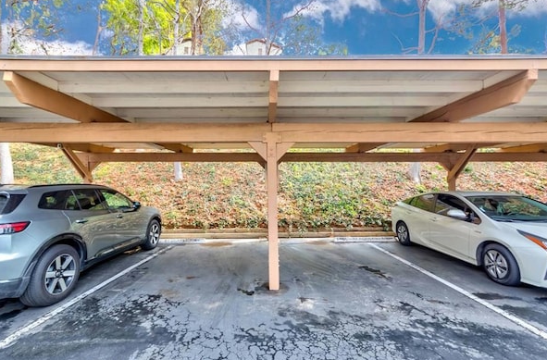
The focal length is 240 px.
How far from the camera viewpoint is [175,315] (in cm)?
273

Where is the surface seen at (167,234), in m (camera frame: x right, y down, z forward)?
(-2.78, 1.43, 6.35)

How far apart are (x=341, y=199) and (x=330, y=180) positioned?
1370 mm

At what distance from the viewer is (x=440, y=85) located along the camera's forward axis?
9.62 feet

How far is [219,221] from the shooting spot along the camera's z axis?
6.92m

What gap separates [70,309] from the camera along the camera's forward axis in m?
2.83

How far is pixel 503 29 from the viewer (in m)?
8.02

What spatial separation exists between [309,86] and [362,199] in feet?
18.6

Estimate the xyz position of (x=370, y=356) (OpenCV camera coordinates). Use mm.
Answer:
(837, 1521, 2093)

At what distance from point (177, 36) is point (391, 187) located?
9690mm

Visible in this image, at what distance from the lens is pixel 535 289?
3.33 m

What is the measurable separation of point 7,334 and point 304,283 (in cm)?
329

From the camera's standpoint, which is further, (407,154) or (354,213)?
(354,213)

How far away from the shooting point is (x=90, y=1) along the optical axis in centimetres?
933

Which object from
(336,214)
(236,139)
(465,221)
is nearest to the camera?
(236,139)

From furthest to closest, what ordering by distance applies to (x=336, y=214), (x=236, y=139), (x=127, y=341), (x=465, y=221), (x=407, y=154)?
(x=336, y=214) > (x=407, y=154) > (x=465, y=221) > (x=236, y=139) > (x=127, y=341)

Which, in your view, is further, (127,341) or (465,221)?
(465,221)

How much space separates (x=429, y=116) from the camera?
12.6 feet

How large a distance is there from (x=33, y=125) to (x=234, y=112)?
276 cm

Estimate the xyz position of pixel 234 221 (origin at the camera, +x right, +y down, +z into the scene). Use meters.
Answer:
(-1.11, 1.19, 6.95)

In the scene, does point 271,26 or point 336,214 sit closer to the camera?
point 336,214

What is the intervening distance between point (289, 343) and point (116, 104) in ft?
12.1

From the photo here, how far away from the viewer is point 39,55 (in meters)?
2.46
